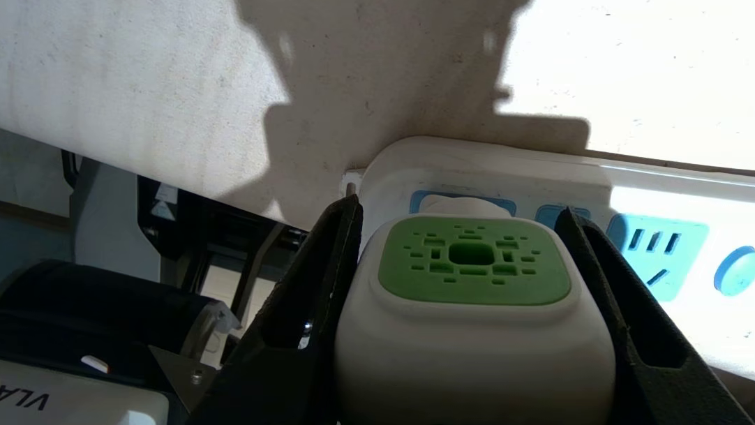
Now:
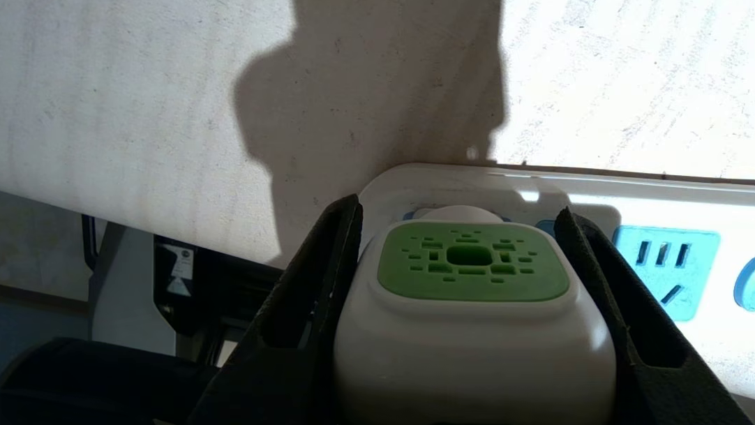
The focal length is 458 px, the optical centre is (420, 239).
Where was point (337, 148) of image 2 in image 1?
[351, 115]
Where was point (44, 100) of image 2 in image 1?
[46, 41]
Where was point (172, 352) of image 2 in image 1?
[157, 275]
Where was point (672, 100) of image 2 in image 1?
[685, 95]
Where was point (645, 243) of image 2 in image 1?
[639, 230]
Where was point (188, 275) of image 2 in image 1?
[172, 199]
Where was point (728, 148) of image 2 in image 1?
[729, 146]
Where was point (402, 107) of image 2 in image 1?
[420, 80]
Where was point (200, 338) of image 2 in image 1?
[185, 262]
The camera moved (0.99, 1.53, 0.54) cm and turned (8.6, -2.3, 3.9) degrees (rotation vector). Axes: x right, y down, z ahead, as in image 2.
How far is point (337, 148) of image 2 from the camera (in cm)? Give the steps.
Match in image 1: (351, 115)
Lens distortion: small
Corrected for the turn = (351, 115) rotated by (-8.6, 2.3, -3.9) degrees = (366, 191)
Shift in y = 191 − 148 = 43 px
Pixels from centre = 191 − 239 = -48 px
Depth = (focal length × move down − pixels from centre × move ahead) / shift = (458 × 1.53 − (-48) × 0.54) / 43 = (700.74 − (-25.92)) / 43 = 726.66 / 43 = 16.9 cm
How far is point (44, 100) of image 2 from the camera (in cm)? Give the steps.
Match in image 1: (46, 41)
Lens distortion: small
Corrected for the turn = (46, 41) rotated by (-8.6, 2.3, -3.9) degrees = (83, 146)
Shift in y = 146 − 100 = 46 px
Pixels from centre = 146 − 239 = -93 px
Depth = (focal length × move down − pixels from centre × move ahead) / shift = (458 × 1.53 − (-93) × 0.54) / 46 = (700.74 − (-50.22)) / 46 = 750.96 / 46 = 16.3 cm
